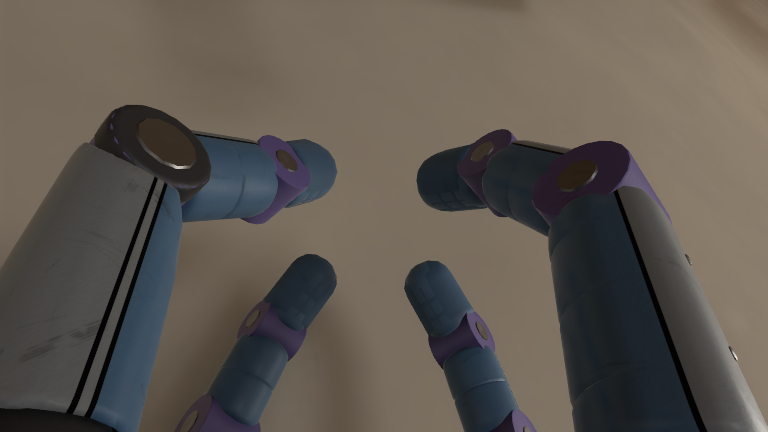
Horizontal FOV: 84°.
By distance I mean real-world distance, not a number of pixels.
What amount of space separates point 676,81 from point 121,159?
898 millimetres

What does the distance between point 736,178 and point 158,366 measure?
765mm

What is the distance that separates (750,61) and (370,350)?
138.8 cm

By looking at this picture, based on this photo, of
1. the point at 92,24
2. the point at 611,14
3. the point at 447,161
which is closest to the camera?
the point at 447,161

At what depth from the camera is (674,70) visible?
773 millimetres

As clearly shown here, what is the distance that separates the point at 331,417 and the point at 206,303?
0.276 feet

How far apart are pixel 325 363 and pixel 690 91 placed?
83.0cm

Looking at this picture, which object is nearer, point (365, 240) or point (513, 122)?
point (365, 240)

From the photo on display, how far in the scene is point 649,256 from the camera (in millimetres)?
68

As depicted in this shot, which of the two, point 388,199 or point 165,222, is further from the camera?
point 388,199

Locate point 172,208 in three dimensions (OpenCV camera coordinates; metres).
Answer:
(-0.039, -0.001, 0.079)

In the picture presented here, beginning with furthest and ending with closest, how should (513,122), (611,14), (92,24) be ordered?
(611,14) > (513,122) > (92,24)

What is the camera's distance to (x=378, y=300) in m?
0.26

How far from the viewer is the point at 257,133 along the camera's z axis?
0.928 ft

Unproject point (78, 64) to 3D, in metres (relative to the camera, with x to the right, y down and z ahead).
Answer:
(-0.180, -0.090, 0.252)

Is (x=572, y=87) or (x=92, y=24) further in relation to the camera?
(x=572, y=87)

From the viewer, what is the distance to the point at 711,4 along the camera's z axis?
4.287 ft

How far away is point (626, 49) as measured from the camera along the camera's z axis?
28.16 inches

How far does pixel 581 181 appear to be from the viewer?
88 mm

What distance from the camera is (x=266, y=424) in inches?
7.74

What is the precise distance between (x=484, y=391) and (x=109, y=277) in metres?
0.13

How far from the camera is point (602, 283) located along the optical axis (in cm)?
6.9

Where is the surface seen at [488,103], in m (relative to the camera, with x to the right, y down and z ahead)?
(0.106, -0.114, 0.431)
